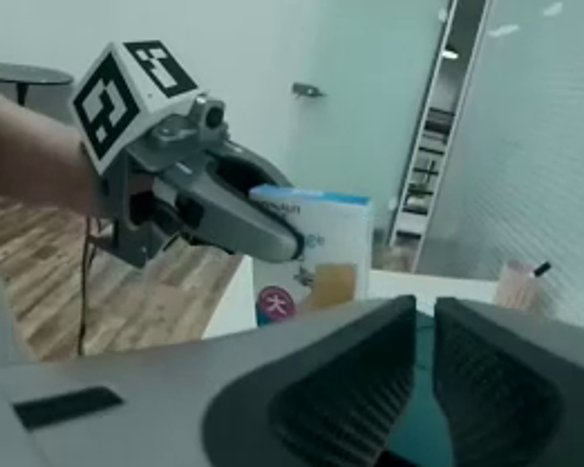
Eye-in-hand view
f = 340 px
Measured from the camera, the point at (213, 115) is 0.272 m away.
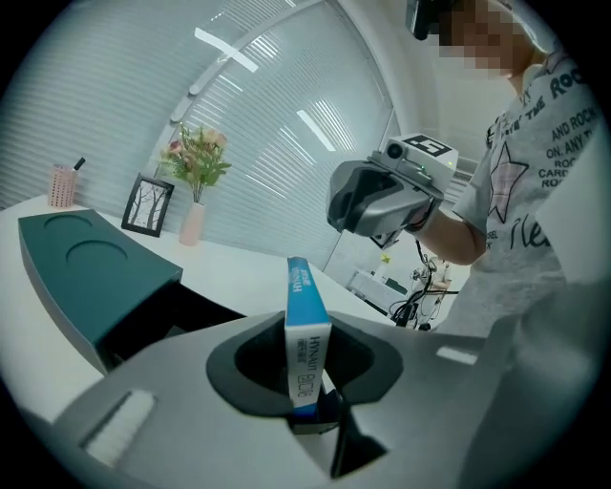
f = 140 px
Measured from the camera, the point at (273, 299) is 0.364 m away.
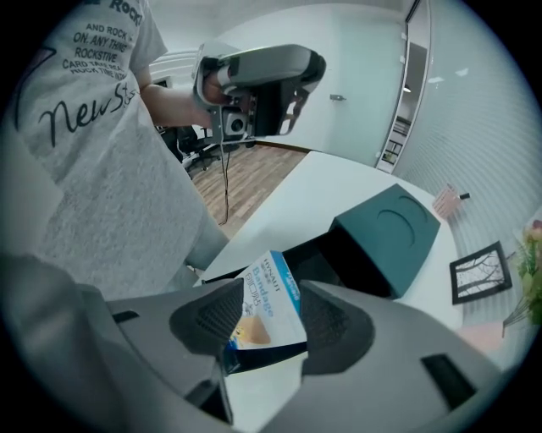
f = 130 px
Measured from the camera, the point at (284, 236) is 0.262 m away.
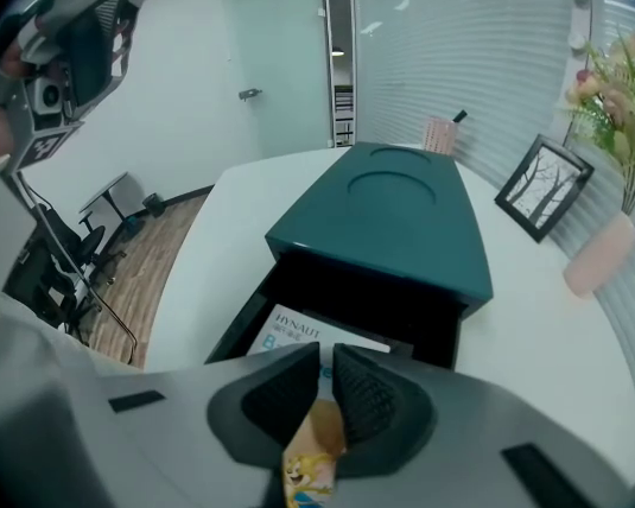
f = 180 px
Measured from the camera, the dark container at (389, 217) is 0.127 m away.
